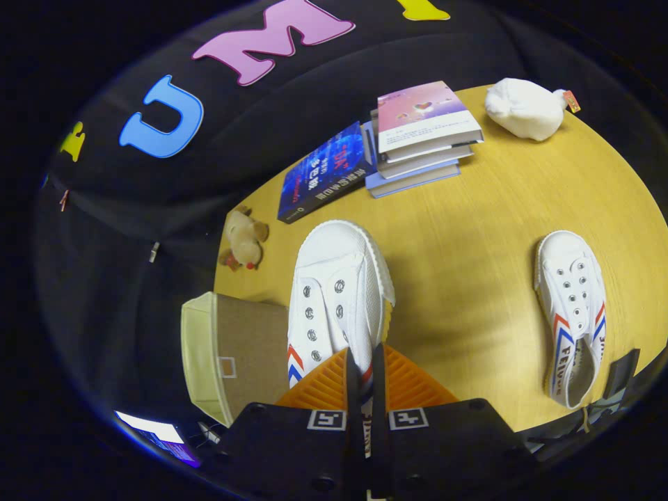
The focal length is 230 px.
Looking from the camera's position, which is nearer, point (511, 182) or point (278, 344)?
point (511, 182)

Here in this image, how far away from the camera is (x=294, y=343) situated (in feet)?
0.53

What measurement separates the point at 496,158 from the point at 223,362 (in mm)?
573

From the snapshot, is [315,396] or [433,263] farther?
[433,263]

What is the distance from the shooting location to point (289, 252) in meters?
0.50

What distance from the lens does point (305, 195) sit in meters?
0.46

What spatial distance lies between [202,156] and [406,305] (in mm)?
824

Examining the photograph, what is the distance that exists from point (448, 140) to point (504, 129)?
0.18 meters

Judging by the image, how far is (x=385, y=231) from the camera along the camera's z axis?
36.7cm

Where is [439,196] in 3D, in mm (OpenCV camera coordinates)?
(166, -102, 330)

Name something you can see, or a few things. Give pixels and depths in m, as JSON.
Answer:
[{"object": "white canvas shoe", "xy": [337, 292], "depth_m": 0.149}]

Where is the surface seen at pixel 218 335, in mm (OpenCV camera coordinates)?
(-178, 140, 291)

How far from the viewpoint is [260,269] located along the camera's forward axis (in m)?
0.56

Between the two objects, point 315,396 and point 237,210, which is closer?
point 315,396

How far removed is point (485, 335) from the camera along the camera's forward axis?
21.5cm

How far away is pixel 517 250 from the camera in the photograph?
225 mm

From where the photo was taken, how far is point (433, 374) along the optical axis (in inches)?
9.21

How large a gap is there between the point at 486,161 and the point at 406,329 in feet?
1.11
